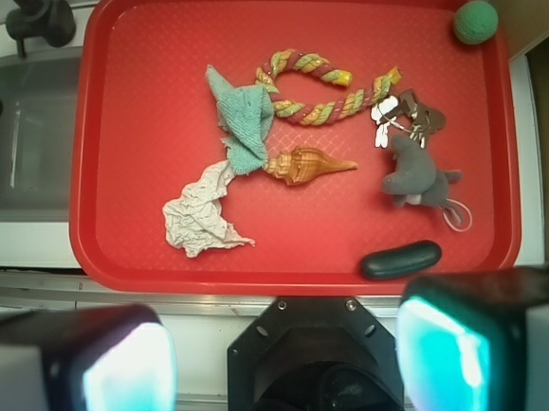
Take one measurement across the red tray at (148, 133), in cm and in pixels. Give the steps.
Physical size ≈ 41.3 cm
Opposite edges: (75, 138), (514, 138)
Size in pixels = 514 - 75 = 439 px
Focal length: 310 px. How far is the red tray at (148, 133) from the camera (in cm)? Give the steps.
Depth = focal length · physical size / size in pixels = 310 · 41.3 / 439 = 29.2 cm
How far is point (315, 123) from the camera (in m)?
0.29
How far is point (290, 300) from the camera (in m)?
0.27
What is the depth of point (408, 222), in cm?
29.1
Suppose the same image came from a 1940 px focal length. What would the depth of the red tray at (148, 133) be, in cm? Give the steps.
Depth = focal length · physical size / size in pixels = 1940 · 41.3 / 439 = 182.5 cm
